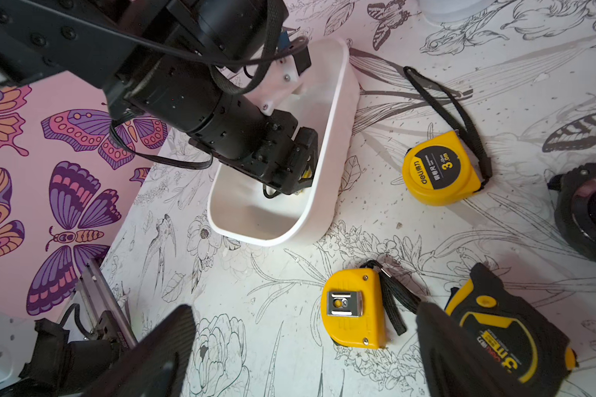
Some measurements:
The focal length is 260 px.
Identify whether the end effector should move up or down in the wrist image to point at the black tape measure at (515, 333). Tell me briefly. Down, toward the black tape measure at (515, 333).
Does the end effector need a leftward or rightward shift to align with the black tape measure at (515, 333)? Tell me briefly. Easy: right.
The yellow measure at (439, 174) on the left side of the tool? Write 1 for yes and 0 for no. 0
